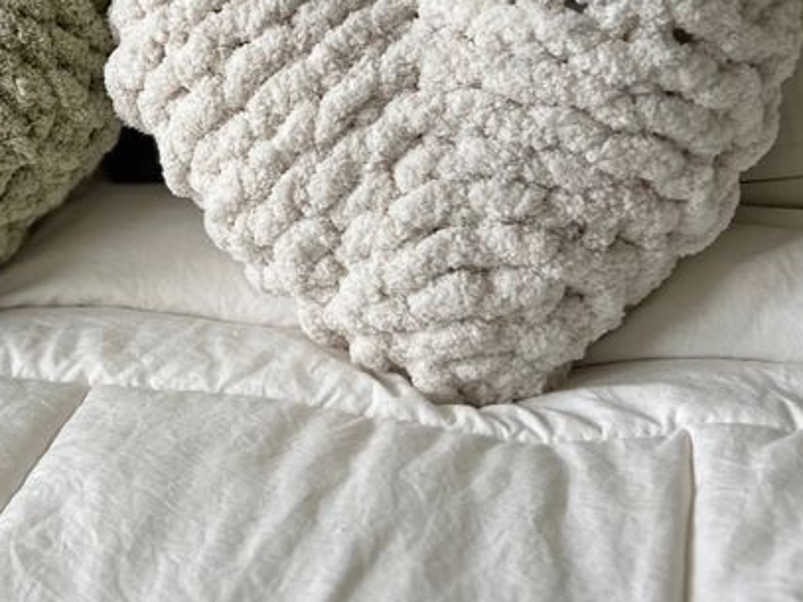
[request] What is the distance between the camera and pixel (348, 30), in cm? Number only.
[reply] 114
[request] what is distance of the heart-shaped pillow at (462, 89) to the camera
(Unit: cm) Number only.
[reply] 112
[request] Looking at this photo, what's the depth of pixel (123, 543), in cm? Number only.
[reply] 103
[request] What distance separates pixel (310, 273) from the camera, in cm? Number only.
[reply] 115
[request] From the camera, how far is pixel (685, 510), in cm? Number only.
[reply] 103
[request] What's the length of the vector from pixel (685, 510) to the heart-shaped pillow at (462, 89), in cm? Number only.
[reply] 25
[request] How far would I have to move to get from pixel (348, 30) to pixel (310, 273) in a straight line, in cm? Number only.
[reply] 14
